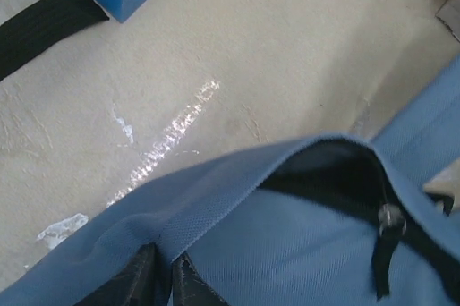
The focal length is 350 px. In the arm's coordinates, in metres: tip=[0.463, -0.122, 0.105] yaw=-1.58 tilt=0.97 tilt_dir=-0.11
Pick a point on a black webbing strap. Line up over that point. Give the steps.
Black webbing strap: pixel (58, 16)
Where the gripper would land: (163, 256)
Error right in the image ≈ -0.062 m
Error up in the image ≈ 0.152 m
Image right, in the arm's axes = (cos(yaw), sin(yaw)) = (cos(-1.58), sin(-1.58)) = (-0.009, -1.000)
Image up, in the arm's axes = (-sin(yaw), cos(yaw)) = (1.000, -0.009)
Move = error right * image right + error up * image up = -0.062 * (-0.009, -1.000) + 0.152 * (1.000, -0.009) = (0.153, 0.061) m
Target = tip + move = (0.463, -0.122) + (0.153, 0.061) = (0.616, -0.061) m
Distance to move = sqrt(0.153^2 + 0.061^2) = 0.165 m
Already lined up (within 0.02 m)? 0.165 >= 0.02, so no
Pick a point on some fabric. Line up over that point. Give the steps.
Fabric: pixel (285, 258)
Where the gripper would land: (163, 256)
Error right in the image ≈ 0.081 m
Error up in the image ≈ -0.004 m
Image right, in the arm's axes = (cos(yaw), sin(yaw)) = (cos(-1.58), sin(-1.58)) = (-0.009, -1.000)
Image up, in the arm's axes = (-sin(yaw), cos(yaw)) = (1.000, -0.009)
Move = error right * image right + error up * image up = 0.081 * (-0.009, -1.000) + (-0.004) * (1.000, -0.009) = (-0.005, -0.081) m
Target = tip + move = (0.463, -0.122) + (-0.005, -0.081) = (0.458, -0.203) m
Distance to move = sqrt((-0.005)^2 + (-0.081)^2) = 0.081 m
Already lined up (within 0.02 m)? 0.081 >= 0.02, so no
